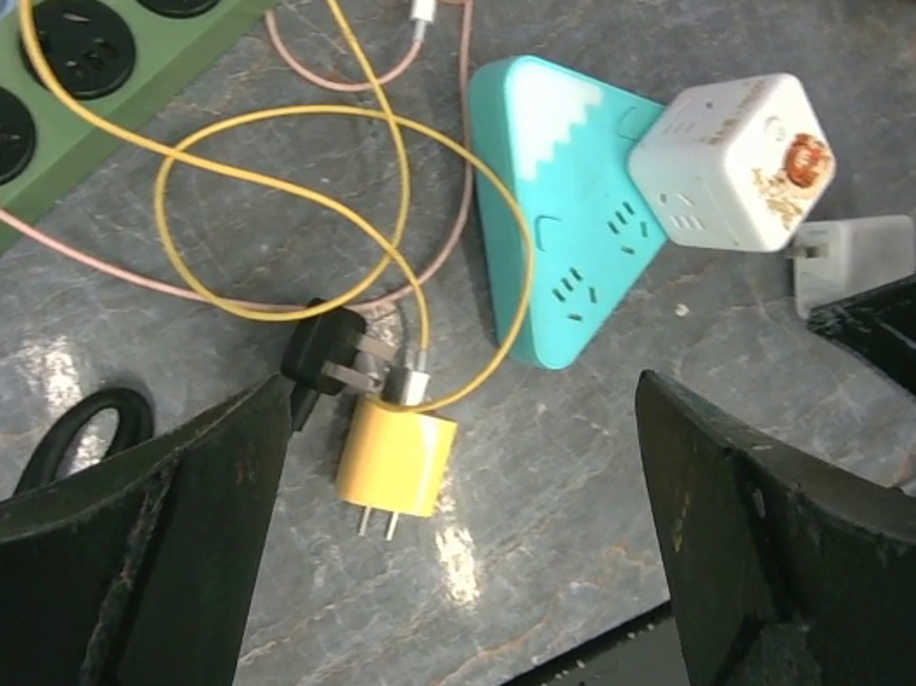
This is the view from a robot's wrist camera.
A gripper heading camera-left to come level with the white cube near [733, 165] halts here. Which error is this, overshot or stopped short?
overshot

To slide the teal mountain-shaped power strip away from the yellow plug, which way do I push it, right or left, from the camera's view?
right

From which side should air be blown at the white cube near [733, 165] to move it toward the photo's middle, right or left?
right

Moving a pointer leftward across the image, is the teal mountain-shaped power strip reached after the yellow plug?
no

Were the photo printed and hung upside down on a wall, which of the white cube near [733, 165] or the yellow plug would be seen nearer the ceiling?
the yellow plug

